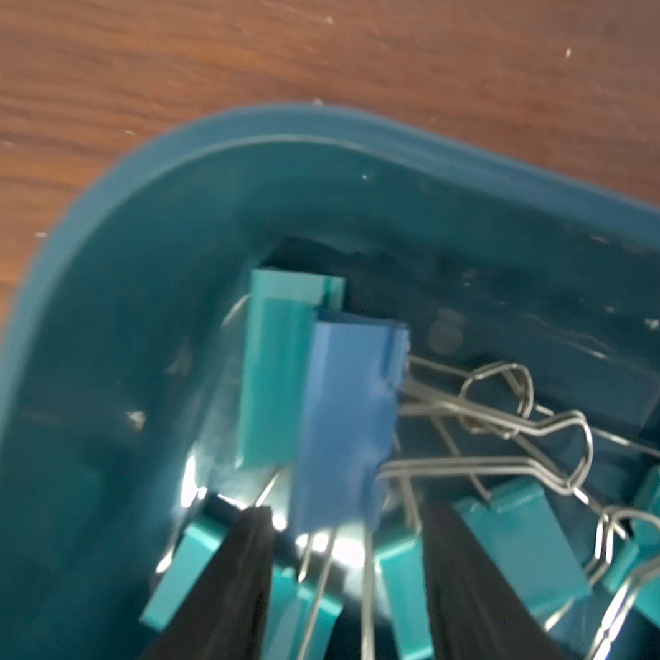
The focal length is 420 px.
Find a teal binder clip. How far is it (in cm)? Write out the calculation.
Pixel: (287, 299)
Edges: (280, 464), (298, 273)
Apparent size = sqrt((298 - 280)^2 + (464 - 273)^2) = 192 px
Real size: about 5.1 cm
Depth = focal length * real size / apparent size = 420 * 5.1 / 192 = 11.2 cm
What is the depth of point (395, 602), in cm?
11.3
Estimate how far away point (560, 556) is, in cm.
11.0
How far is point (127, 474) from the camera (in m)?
0.116
